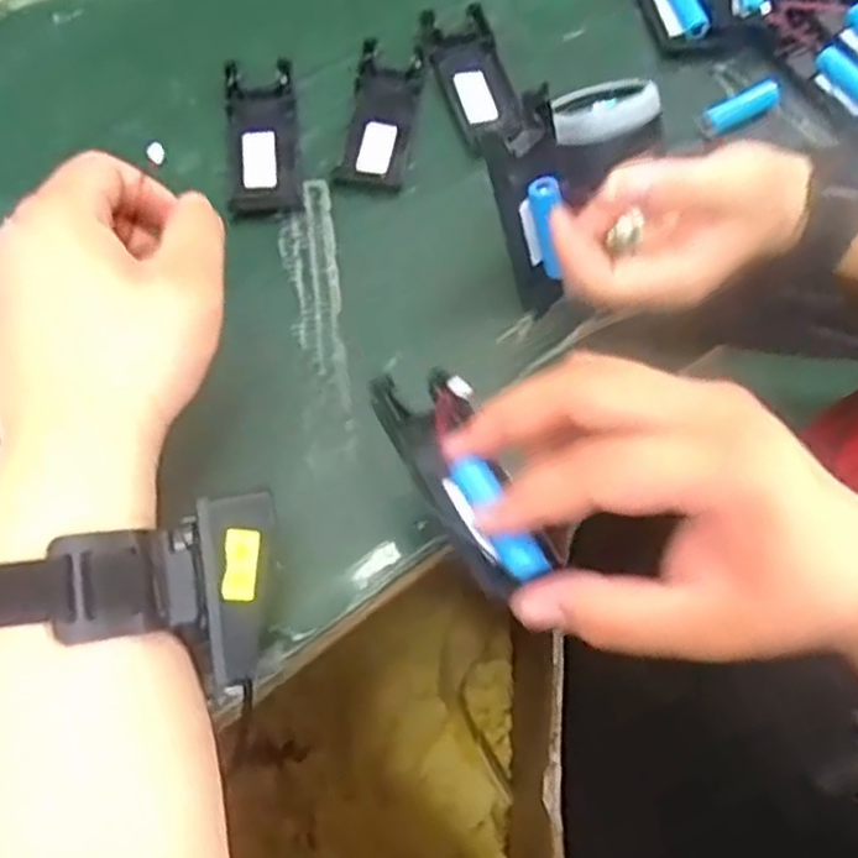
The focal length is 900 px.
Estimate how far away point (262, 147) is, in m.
0.478
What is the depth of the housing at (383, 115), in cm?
49.5
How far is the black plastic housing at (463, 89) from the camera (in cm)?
50.7
